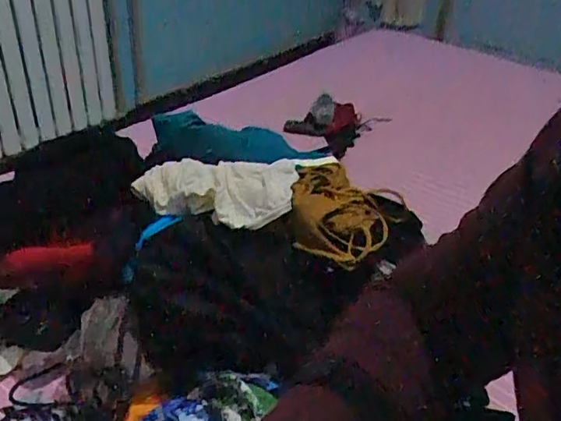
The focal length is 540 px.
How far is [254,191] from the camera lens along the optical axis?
589mm

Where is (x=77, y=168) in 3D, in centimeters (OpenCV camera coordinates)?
(-26.8, -5.6, 71.1)

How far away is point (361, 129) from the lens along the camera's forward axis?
111.5cm

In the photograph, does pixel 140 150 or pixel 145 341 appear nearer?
pixel 145 341

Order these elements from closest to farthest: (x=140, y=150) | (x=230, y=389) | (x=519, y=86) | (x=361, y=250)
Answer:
(x=230, y=389) < (x=361, y=250) < (x=140, y=150) < (x=519, y=86)

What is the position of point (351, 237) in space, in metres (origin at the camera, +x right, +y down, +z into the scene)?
(0.083, 0.031, 0.625)

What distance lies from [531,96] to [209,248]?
0.750 metres

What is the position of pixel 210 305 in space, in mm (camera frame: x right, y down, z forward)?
(-77, 104, 592)

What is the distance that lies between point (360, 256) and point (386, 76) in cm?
63.9

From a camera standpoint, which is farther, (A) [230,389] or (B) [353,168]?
(B) [353,168]

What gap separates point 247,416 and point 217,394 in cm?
4.0

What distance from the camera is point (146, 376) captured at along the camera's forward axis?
1.919 ft

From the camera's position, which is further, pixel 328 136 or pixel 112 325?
pixel 328 136

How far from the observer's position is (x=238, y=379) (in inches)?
21.21

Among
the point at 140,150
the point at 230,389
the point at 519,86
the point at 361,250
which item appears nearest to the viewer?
the point at 230,389

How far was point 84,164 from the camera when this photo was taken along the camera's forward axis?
717mm

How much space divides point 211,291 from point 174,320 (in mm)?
51

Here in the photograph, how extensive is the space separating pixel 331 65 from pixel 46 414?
2.391 feet

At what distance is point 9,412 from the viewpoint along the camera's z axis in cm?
57.9

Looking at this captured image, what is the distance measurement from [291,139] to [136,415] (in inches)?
22.84

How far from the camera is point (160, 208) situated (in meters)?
0.632

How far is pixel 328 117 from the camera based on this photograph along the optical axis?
41.27 inches

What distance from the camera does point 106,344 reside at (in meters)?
0.578
